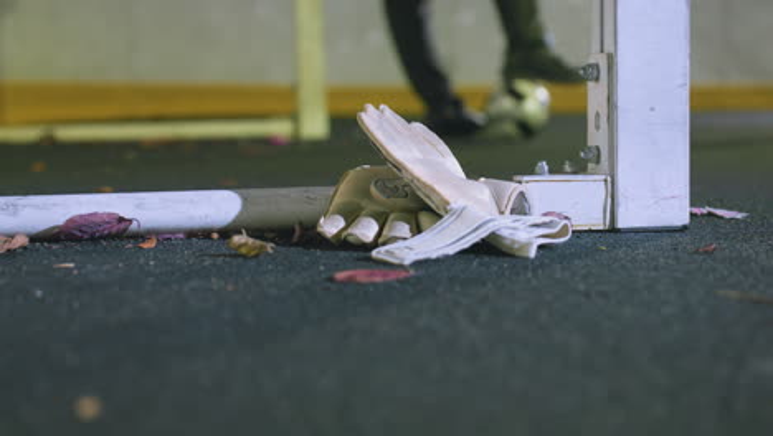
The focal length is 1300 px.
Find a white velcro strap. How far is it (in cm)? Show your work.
Location: (464, 235)
Edge pixels: (370, 253), (560, 220)
Size in the image = √((560 − 370)² + (253 − 220)²) = 193 px
Real size ≈ 20.7 cm
Depth = focal length × real size ÷ size in the image = 1300 × 20.7 ÷ 193 = 139.4 cm
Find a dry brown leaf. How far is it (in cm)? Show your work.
Location: (370, 274)
Edge pixels: (332, 278), (412, 273)
Size in the image = √((412 − 332)² + (278 − 273)²) = 80 px
Real size ≈ 7.8 cm
Depth = focal length × real size ÷ size in the image = 1300 × 7.8 ÷ 80 = 126.8 cm
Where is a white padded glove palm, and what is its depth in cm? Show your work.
Location: (453, 197)
Edge pixels: (357, 118), (534, 255)
Size in the image = √((534 − 357)² + (255 − 118)²) = 224 px
Real size ≈ 25.2 cm
Depth = focal length × real size ÷ size in the image = 1300 × 25.2 ÷ 224 = 146.2 cm
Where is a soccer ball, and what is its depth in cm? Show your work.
Location: (517, 109)
Edge pixels: (483, 131), (549, 93)
Size in the image = √((549 − 483)² + (131 − 93)²) = 76 px
Real size ≈ 19.3 cm
Depth = focal length × real size ÷ size in the image = 1300 × 19.3 ÷ 76 = 330.1 cm
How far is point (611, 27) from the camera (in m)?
1.546
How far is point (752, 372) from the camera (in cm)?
101.5
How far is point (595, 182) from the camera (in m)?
1.564
